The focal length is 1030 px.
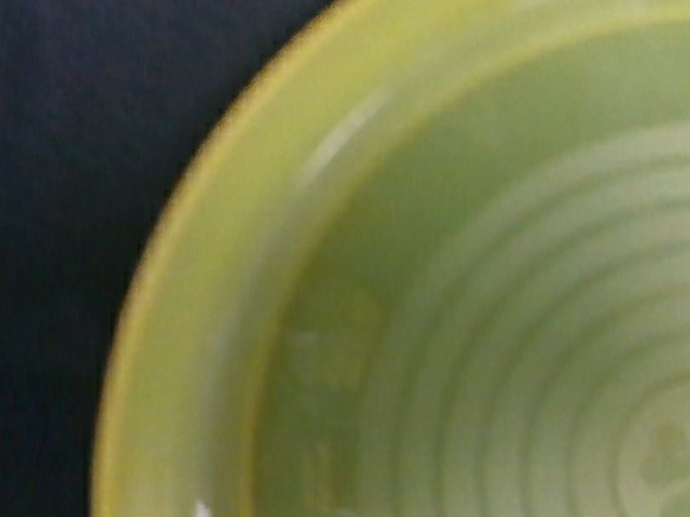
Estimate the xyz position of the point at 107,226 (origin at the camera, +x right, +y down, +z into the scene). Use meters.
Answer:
(-0.040, -0.005, 0.179)

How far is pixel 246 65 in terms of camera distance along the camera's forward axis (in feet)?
0.58

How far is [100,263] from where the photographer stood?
0.18 metres

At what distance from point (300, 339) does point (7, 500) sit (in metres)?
0.06

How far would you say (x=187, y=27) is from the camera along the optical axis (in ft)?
0.59

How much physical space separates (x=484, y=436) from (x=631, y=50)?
2.68 inches

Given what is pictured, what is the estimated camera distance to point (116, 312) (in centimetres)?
17.9

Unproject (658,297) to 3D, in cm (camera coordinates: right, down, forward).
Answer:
(5.1, 0.6, 16.6)

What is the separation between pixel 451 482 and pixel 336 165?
5.6cm

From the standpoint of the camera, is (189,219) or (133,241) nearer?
(189,219)

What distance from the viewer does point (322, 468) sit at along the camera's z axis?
17.1cm

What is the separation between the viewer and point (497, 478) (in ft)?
0.55

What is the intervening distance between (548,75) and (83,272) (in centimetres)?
8.5

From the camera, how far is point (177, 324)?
16.1 centimetres

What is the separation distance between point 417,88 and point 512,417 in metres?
0.06

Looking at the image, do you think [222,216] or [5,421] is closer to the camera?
[222,216]

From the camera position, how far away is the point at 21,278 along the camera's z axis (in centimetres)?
18.1

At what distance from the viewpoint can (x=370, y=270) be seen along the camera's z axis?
0.17 m

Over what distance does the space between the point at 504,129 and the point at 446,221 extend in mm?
18

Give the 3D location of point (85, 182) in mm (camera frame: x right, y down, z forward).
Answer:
(-44, -13, 180)

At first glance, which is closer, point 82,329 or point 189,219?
point 189,219
